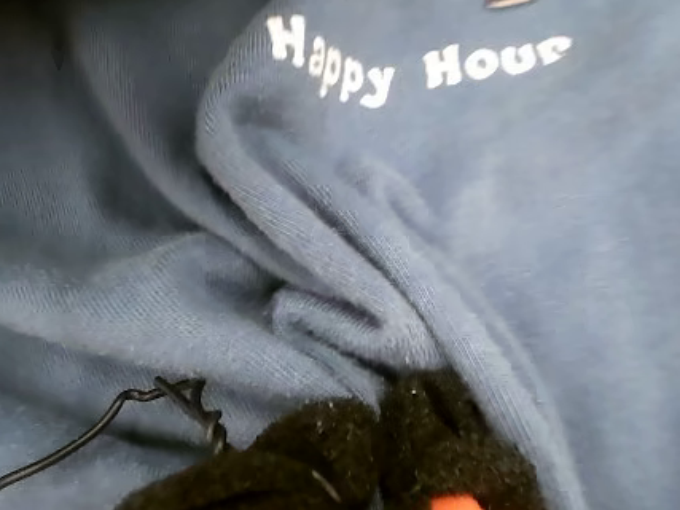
The point at (191, 297) vs the point at (465, 40): is the first one farther from the camera?
(1) Yes
(2) No
Answer: 2
